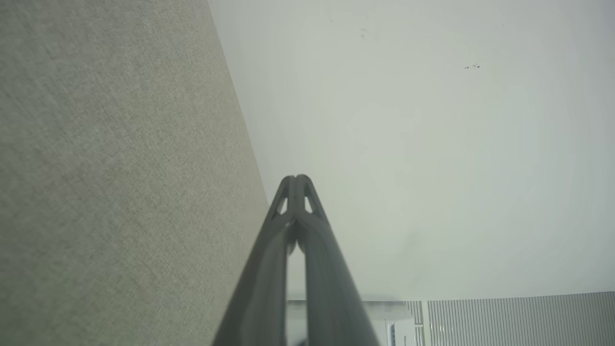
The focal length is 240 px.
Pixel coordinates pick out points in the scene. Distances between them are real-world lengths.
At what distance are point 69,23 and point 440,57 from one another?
2.151 feet

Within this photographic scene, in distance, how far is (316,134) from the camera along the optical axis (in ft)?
2.234

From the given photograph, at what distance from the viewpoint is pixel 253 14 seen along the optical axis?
0.507m

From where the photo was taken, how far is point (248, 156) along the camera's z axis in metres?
0.425

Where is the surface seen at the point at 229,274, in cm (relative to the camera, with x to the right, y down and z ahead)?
(-9.8, 14.1, 30.1)

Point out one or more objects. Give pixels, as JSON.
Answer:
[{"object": "slatted vent", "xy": [519, 319]}]

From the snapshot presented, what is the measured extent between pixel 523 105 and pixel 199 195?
0.818 meters

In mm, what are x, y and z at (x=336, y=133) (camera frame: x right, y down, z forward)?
(87, -90, 680)

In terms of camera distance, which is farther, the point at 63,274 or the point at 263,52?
the point at 263,52

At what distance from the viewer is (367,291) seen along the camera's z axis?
4.032 feet

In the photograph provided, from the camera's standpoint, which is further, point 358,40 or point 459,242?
point 459,242

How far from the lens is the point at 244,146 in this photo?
0.416m

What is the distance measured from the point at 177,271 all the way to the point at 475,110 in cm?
76.1

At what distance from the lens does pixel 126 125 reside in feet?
0.544

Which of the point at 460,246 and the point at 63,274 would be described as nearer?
the point at 63,274

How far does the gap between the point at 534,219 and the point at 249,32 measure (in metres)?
1.089

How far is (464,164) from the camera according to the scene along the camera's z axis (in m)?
0.738

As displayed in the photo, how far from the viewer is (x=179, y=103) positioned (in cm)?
23.0
